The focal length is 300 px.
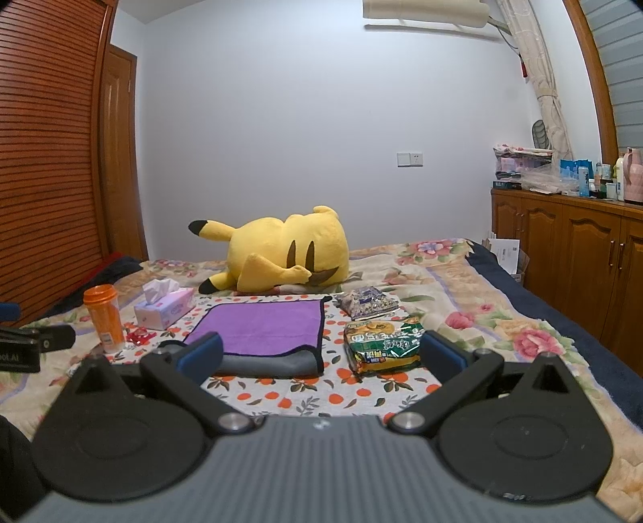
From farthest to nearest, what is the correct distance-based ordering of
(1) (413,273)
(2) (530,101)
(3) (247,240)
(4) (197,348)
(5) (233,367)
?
1. (2) (530,101)
2. (1) (413,273)
3. (3) (247,240)
4. (5) (233,367)
5. (4) (197,348)

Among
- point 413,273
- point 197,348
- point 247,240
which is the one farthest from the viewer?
point 413,273

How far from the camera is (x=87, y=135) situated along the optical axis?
2.836 ft

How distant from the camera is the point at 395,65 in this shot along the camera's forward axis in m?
1.676

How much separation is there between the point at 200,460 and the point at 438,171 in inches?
82.05

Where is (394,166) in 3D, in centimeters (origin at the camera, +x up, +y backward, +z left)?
(65.2, -186.5, -46.8)

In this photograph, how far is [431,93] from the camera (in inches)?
67.20

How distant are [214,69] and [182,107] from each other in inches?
14.78

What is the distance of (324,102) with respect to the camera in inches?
70.29

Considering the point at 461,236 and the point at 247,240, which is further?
the point at 461,236

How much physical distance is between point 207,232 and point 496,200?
5.997ft

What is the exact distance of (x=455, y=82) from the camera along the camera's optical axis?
65.34 inches

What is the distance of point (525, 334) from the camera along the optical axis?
514 mm

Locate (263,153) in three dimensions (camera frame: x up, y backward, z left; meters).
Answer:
(0.752, -1.899, 0.408)

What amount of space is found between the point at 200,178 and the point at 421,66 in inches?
69.81

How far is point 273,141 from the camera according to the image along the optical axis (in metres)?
1.874

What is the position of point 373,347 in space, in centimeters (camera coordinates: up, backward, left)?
(-13.2, -45.9, -8.0)

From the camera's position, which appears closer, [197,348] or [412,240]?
[197,348]

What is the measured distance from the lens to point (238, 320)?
0.666 m

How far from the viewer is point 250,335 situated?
597 millimetres

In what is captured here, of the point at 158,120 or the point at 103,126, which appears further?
the point at 158,120

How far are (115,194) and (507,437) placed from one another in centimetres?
231.1

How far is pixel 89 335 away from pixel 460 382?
0.870 meters
